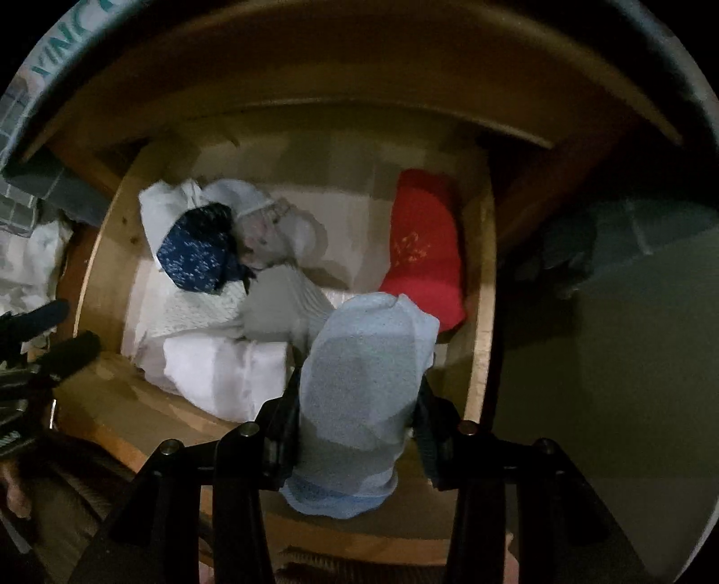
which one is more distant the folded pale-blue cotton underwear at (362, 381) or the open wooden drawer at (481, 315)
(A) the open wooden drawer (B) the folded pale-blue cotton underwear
(A)
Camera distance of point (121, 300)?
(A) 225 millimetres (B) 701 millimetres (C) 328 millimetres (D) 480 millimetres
(A)
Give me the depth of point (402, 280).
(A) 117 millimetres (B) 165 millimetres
(B)
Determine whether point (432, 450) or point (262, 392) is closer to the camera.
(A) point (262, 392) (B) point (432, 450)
(B)
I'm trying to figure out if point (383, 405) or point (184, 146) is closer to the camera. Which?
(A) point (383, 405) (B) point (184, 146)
(A)
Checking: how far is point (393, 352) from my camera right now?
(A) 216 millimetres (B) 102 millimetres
(B)
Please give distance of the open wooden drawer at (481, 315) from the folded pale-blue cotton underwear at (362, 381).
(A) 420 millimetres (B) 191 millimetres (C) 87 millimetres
(C)
